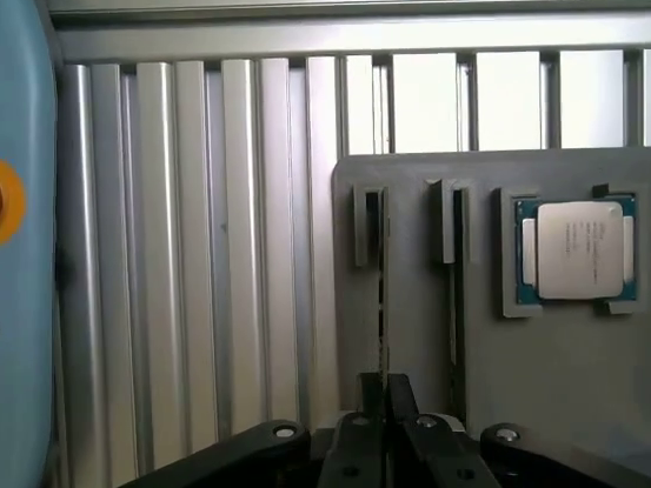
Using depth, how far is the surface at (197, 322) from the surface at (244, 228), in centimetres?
about 5.1 cm

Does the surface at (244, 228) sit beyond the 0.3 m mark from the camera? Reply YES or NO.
NO

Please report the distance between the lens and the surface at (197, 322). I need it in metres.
about 0.225 m

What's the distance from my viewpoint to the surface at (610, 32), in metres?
about 0.216 m

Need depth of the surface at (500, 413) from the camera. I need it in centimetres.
about 20.9 cm

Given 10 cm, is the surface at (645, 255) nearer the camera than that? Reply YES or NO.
NO

